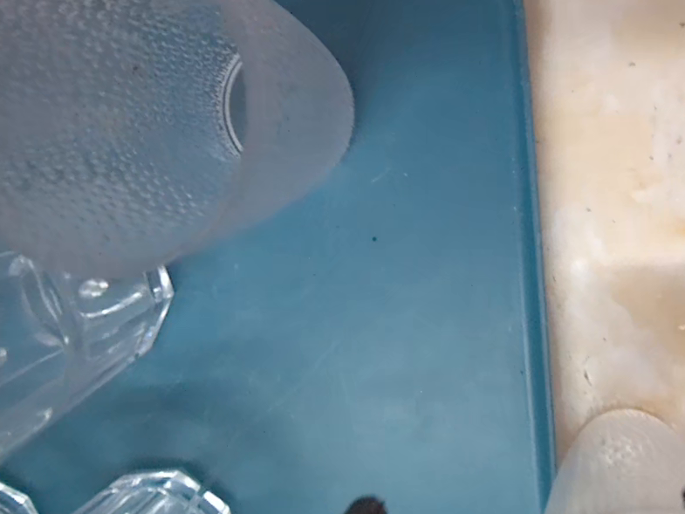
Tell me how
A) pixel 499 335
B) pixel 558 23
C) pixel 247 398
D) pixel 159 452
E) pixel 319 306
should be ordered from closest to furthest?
pixel 558 23 → pixel 499 335 → pixel 319 306 → pixel 247 398 → pixel 159 452

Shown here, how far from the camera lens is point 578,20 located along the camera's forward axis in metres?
0.202

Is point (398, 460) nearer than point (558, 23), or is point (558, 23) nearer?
point (558, 23)

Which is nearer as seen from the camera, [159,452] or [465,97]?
[465,97]

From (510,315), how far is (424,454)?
69 millimetres

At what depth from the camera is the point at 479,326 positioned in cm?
23.7

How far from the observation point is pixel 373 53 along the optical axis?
0.229 metres

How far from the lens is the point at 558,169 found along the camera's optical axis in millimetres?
216

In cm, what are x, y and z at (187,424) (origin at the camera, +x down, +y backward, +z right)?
(6.6, -29.3, -6.1)

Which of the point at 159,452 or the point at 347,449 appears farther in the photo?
the point at 159,452

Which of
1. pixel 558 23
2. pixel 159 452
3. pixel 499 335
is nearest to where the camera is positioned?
pixel 558 23

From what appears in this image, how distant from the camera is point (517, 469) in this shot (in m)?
0.244

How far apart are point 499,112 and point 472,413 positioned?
0.117 metres

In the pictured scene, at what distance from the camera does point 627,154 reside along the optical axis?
205mm

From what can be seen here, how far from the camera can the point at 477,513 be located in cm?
25.4

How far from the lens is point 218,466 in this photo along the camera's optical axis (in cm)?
29.2

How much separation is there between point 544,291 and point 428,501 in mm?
104

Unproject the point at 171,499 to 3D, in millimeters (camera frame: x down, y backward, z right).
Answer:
(96, -294, -66)

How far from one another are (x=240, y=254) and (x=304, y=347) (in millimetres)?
45

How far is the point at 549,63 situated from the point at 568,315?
0.095 meters

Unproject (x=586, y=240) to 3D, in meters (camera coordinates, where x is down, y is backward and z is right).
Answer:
(-0.006, -0.218, 0.096)

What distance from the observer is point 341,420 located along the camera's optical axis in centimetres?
26.7

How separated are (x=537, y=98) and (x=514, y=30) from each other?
2.5cm
